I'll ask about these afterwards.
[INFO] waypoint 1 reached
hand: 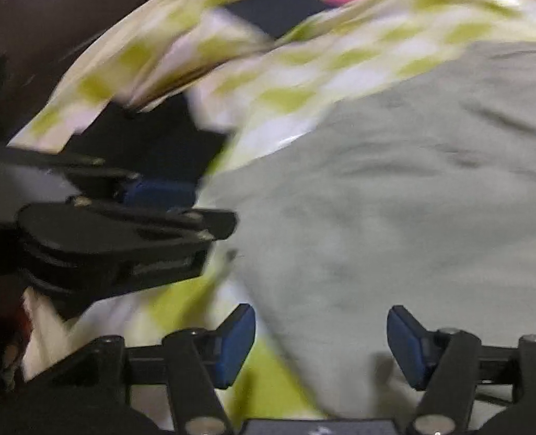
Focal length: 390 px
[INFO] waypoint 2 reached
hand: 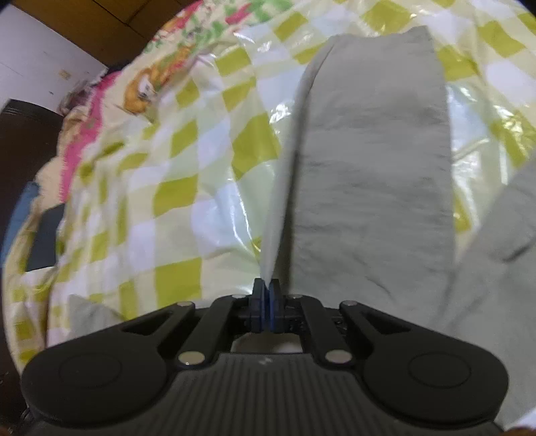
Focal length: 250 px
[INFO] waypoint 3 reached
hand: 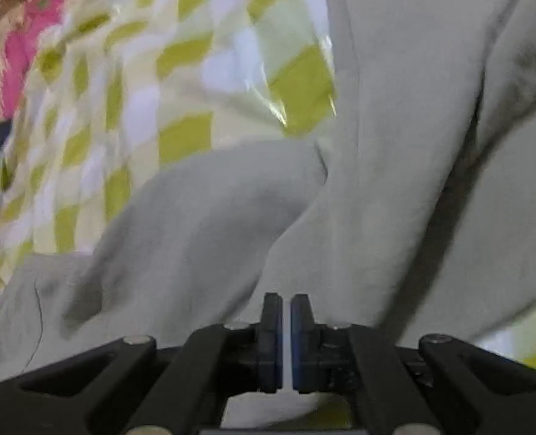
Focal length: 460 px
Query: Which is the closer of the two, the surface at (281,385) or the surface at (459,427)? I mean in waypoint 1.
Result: The surface at (459,427)
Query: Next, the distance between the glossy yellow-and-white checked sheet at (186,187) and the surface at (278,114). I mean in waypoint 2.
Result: 0.124m
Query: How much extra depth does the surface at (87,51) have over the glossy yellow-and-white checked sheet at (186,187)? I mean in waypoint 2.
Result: 1.007m
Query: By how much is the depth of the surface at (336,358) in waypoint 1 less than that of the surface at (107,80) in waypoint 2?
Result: 0.632m
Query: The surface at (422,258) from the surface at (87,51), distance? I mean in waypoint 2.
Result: 2.473m
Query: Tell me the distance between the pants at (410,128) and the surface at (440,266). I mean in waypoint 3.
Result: 0.068m
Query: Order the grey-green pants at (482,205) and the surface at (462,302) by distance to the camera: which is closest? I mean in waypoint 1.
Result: The surface at (462,302)
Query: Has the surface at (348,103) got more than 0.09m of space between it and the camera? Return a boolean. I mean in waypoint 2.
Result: True
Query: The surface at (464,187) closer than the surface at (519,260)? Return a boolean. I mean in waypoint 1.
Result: False
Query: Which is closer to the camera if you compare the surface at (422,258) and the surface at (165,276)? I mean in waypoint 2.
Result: The surface at (422,258)
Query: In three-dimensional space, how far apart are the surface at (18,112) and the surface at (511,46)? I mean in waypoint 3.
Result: 0.740m
